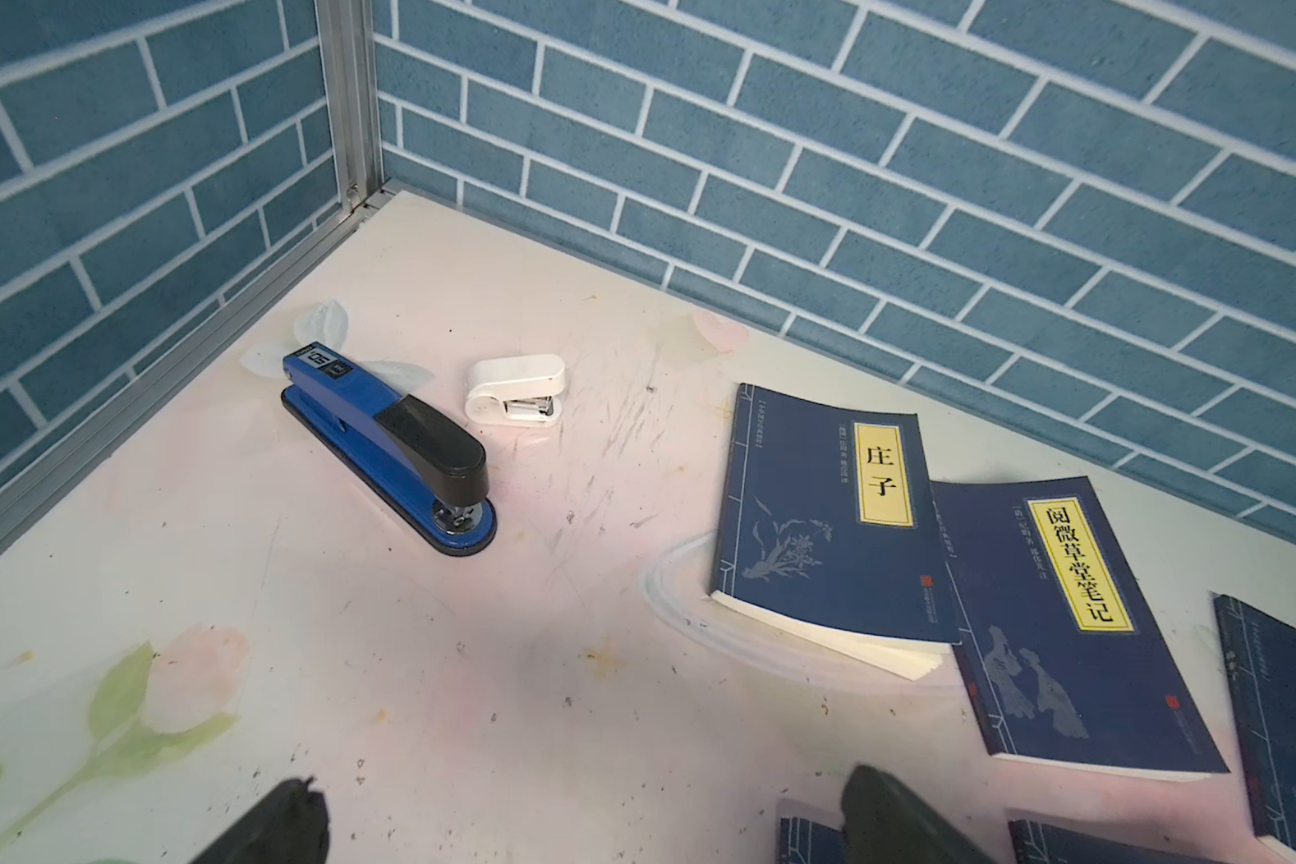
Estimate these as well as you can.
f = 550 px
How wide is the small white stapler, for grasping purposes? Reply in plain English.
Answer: Edge to edge, the small white stapler spans 4.2 cm.
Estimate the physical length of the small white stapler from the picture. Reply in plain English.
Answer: Measured along its longest side, the small white stapler is about 6.0 cm.
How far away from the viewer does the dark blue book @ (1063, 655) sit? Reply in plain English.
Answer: The distance between the camera and the dark blue book @ (1063, 655) comes out to 33.8 cm.
